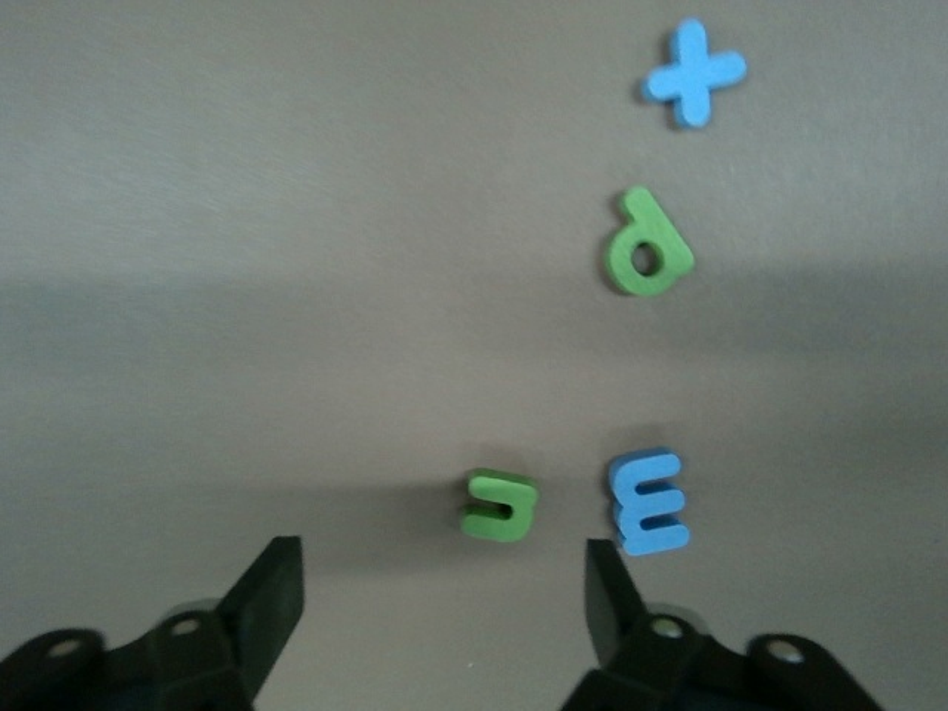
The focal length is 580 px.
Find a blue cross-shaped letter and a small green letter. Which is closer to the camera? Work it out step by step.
Blue cross-shaped letter: at (683, 82), depth ≈ 17.4 cm
Small green letter: at (514, 492), depth ≈ 19.8 cm
Depths: 17.4 < 19.8
Closer: blue cross-shaped letter
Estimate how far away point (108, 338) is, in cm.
19.4
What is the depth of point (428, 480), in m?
0.205
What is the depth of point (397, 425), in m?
0.201
